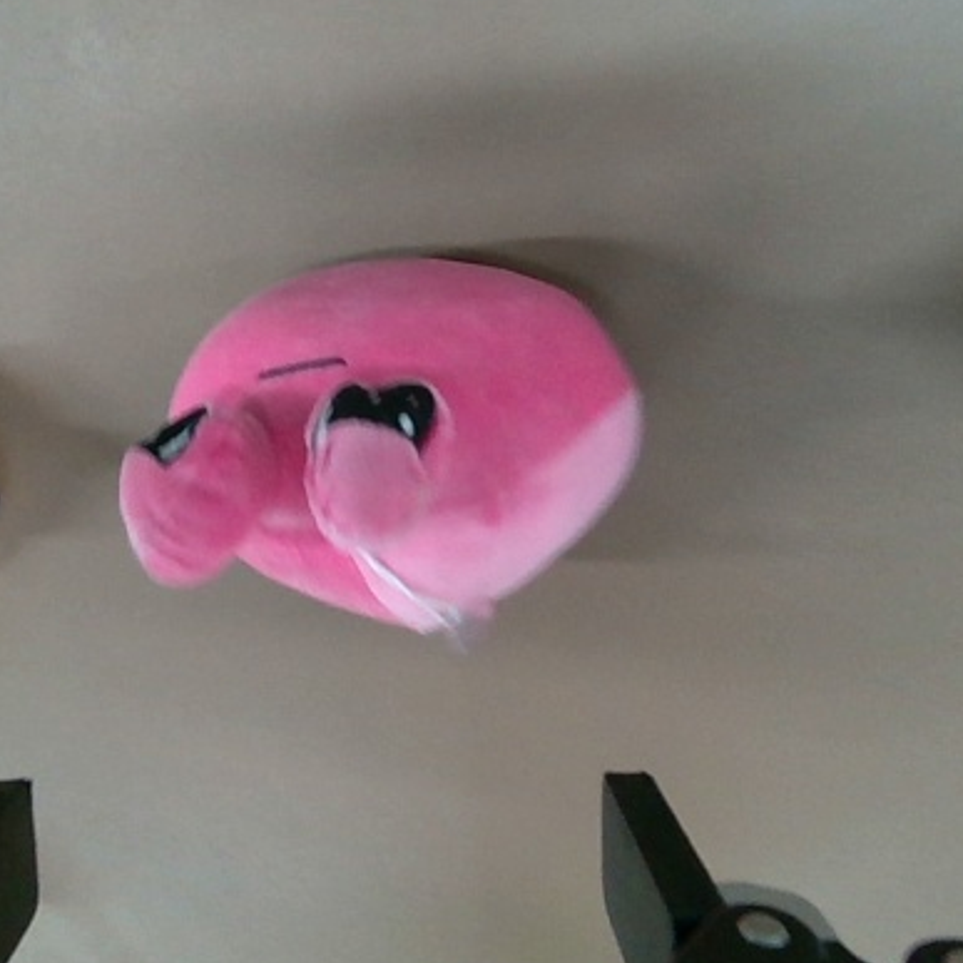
Alignment to the pink toy at (x=404, y=431), two components please: lateral and vertical.
(A) 1.8 centimetres right and 4.9 centimetres down
(B) 1.8 centimetres right and 4.9 centimetres up
Answer: B
How far must I push the gripper forward so the fingertips line up with the pink toy at (x=404, y=431)?
(A) 5.7 centimetres
(B) 11.8 centimetres
Answer: B
